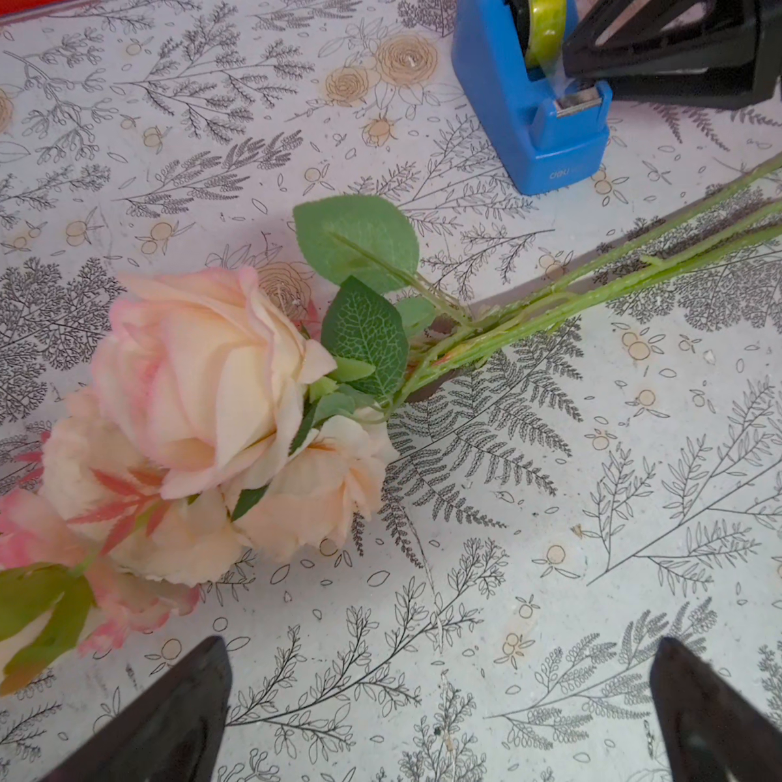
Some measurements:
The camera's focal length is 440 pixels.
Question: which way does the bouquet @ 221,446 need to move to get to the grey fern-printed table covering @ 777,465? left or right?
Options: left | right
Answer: right

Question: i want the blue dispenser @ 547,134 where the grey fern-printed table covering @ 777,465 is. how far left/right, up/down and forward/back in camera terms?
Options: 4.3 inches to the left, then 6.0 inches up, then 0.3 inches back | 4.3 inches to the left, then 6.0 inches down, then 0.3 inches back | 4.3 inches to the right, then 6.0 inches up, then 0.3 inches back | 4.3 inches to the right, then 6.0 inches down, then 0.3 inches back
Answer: 4.3 inches to the right, then 6.0 inches down, then 0.3 inches back

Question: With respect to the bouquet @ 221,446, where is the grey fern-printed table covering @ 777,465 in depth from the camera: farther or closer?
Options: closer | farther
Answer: farther

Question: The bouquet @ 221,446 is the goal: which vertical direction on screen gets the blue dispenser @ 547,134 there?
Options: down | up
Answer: down

